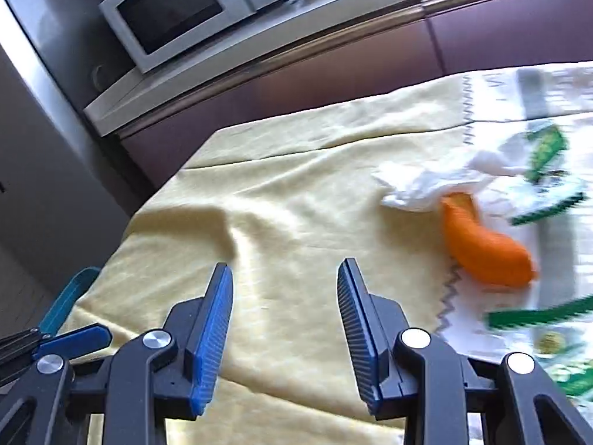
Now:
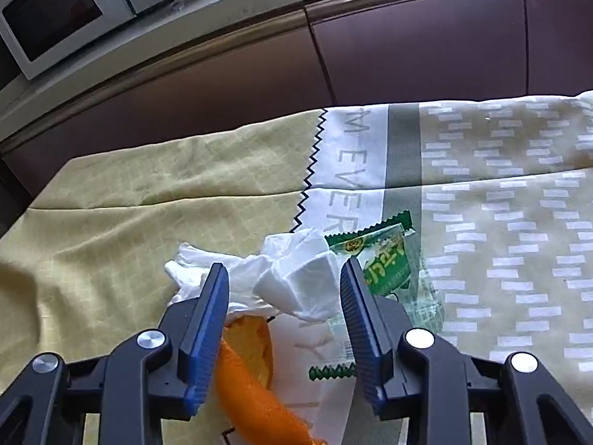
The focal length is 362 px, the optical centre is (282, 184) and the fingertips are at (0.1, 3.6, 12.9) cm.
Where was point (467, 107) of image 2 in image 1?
[569, 67]
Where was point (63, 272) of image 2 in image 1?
[251, 203]
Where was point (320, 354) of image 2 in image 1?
[509, 218]
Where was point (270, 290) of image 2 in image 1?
[484, 160]
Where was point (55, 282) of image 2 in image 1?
[245, 210]
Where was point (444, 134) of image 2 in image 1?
[557, 85]
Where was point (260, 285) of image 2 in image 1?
[475, 159]
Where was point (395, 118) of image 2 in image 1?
[522, 76]
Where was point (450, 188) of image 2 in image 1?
[569, 118]
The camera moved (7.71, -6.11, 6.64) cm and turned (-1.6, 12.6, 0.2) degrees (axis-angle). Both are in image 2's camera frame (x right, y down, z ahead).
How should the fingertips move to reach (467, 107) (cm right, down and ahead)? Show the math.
Match in image 1: (569, 67)
Lens distortion: too large to triangulate
Depth by eye ~ 21.3 cm
Right of the camera ~ 12.2 cm
Down from the camera ~ -5.1 cm
From the fingertips = (right, down, depth) - fingertips = (12.2, -5.1, 21.3) - (0.1, 3.6, 12.9) = (12.1, -8.7, 8.4) cm
Is that point where the fingertips would close? no
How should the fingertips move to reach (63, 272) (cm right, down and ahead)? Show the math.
Match in image 1: (251, 203)
Lens distortion: too large to triangulate
Depth by eye ~ 24.2 cm
Right of the camera ~ -17.4 cm
Down from the camera ~ 7.0 cm
From the fingertips = (right, down, depth) - fingertips = (-17.4, 7.0, 24.2) - (0.1, 3.6, 12.9) = (-17.5, 3.4, 11.3) cm
Is that point where the fingertips would close? no
